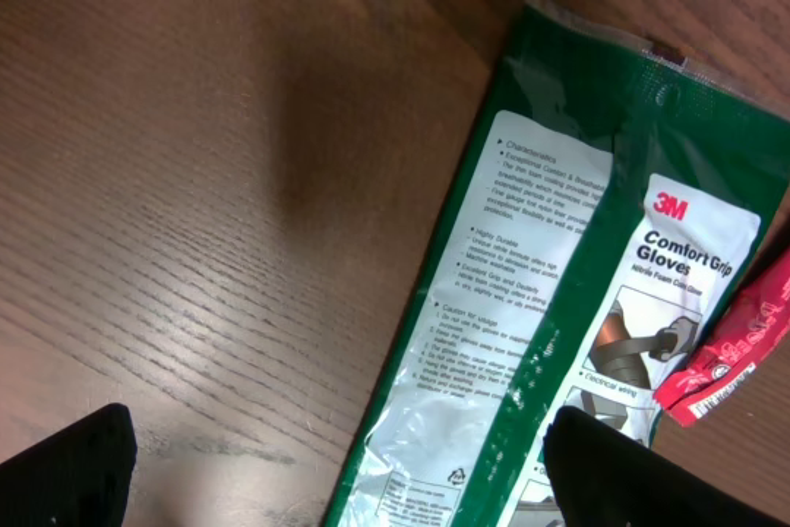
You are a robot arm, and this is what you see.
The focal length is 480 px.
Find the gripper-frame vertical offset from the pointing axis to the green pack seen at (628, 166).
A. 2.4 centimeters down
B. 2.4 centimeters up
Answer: B. 2.4 centimeters up
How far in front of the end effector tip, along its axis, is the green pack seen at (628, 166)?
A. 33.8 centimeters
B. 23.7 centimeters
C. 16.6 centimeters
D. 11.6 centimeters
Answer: D. 11.6 centimeters
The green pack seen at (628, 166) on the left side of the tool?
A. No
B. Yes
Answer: A. No
